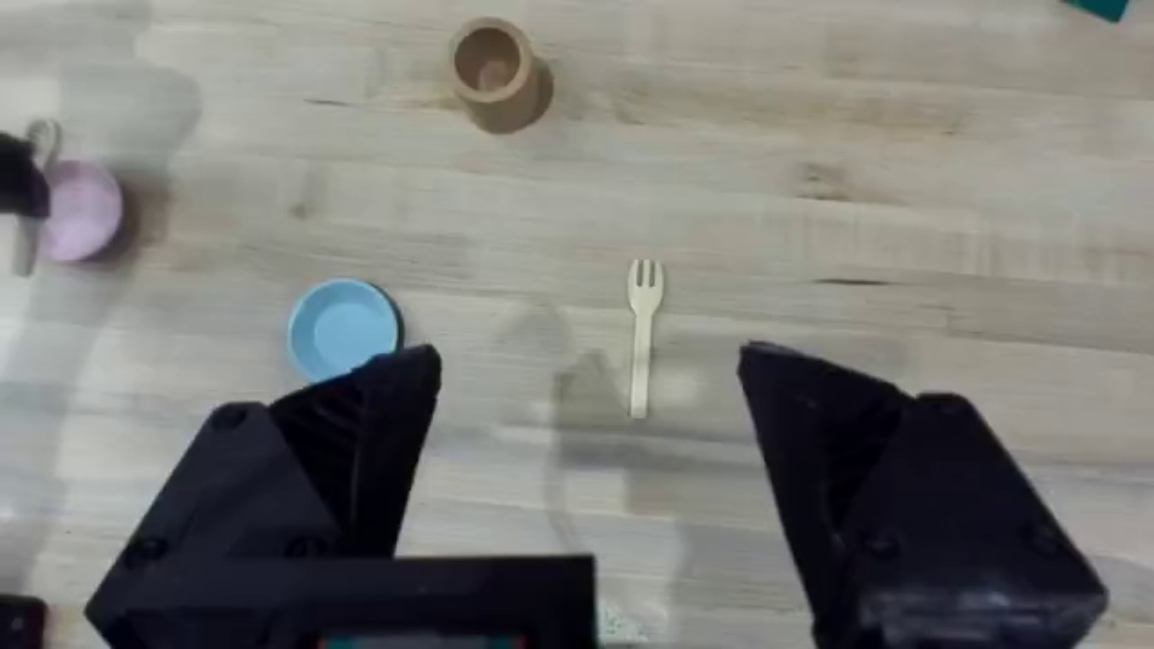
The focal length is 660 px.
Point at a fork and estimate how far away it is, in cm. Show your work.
Pixel: (642, 339)
Edges: (646, 260), (646, 417)
Size in pixels = 417 − 260 = 157 px
Physical size ≈ 11.2 cm
Distance = focal length × physical size ÷ size in pixels = 660 × 11.2 ÷ 157 = 47.1 cm
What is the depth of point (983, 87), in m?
0.479
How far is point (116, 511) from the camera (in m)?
0.475
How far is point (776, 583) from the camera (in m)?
0.456
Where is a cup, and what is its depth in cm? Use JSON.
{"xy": [494, 67], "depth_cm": 46.7}
